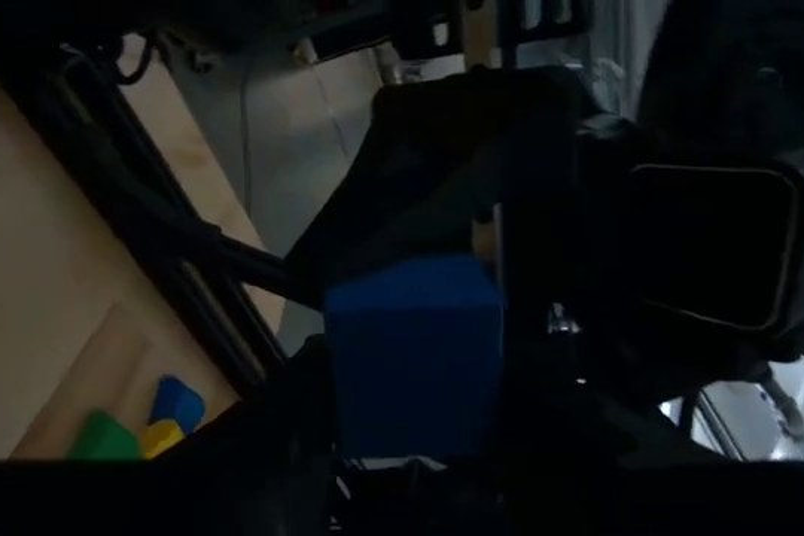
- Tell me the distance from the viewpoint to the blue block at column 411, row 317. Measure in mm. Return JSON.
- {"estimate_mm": 83}
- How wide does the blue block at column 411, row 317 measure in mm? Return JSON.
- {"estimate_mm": 30}
